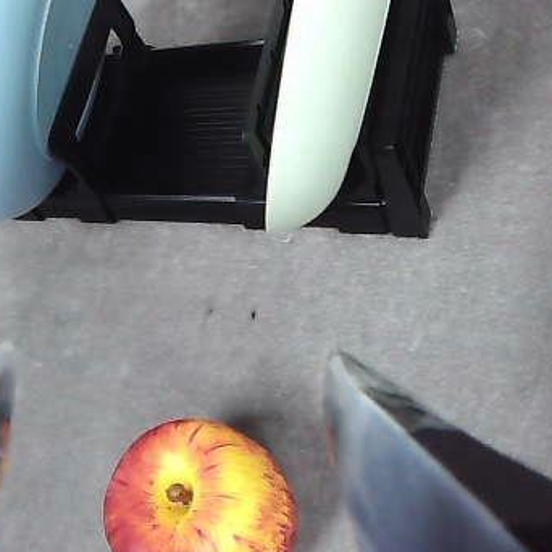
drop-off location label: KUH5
If the end effector travels 20 centimetres straight along where it's pointed, does it stop short of the apple at (199, 499)? Reply YES or NO.
NO
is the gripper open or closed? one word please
open
Tell me the sideways offset of the apple at (199, 499) relative to the end effector.
About 1.1 centimetres to the right.
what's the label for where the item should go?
KUH5
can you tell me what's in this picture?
a red and yellow apple sits on a gray surface between the gripper's fingers, with a black rack holding a blue dish and a pale green dish behind it.
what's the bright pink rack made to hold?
the rack is black, not pink; it's holding dishes
